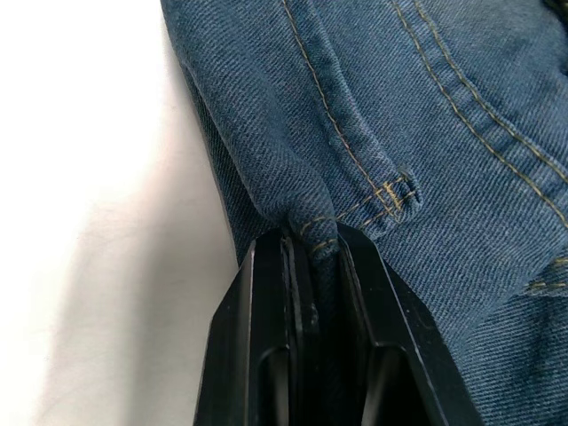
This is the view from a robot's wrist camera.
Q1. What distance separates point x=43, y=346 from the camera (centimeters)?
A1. Close to 9 centimeters.

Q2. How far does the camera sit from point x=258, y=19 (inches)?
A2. Its depth is about 4 inches.

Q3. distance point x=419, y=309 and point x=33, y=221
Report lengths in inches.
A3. roughly 4 inches

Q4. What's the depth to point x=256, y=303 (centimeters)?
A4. Around 6 centimeters.

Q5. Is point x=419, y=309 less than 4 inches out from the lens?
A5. yep

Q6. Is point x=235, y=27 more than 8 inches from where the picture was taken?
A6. nope

